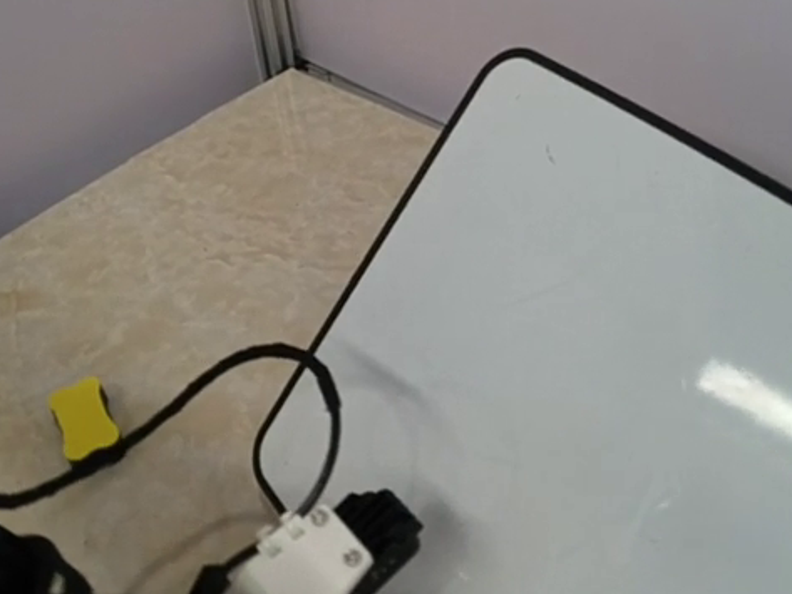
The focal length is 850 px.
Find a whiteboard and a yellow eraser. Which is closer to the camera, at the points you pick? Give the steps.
Whiteboard: at (630, 373), depth ~ 37.3 cm
Yellow eraser: at (79, 407), depth ~ 56.7 cm
Depths: 37.3 < 56.7
Closer to the camera: whiteboard
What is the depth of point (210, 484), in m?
0.539
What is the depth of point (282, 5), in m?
0.926
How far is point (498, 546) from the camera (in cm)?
39.9
